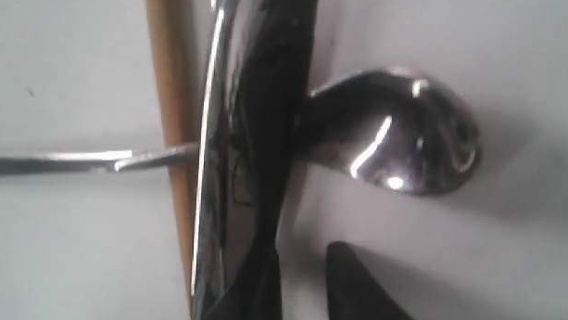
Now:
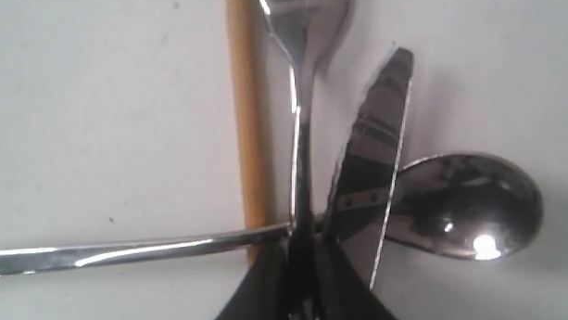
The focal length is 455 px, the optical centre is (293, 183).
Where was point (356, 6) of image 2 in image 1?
out of view
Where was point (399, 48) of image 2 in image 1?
out of view
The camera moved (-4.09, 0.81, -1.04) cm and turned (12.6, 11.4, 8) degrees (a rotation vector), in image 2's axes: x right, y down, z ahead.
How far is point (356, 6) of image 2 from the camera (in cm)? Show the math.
In image 1: out of view, so can't triangulate
Depth ≈ 11.3 cm
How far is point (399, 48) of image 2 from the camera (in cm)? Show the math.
In image 1: out of view, so can't triangulate
Depth ≈ 11.1 cm
